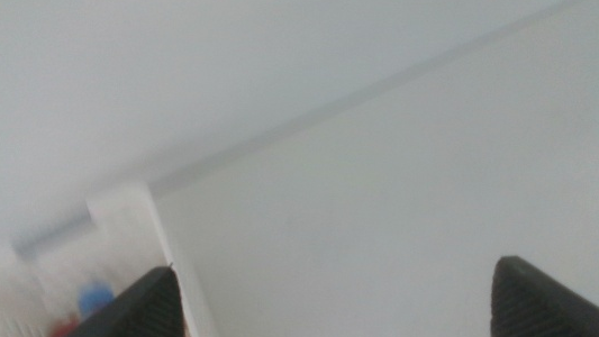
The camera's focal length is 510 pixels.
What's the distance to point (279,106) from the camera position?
621 millimetres
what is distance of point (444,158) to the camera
598 millimetres
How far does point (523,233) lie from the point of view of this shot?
533 millimetres
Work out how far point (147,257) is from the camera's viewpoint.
548 millimetres
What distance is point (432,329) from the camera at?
502 millimetres
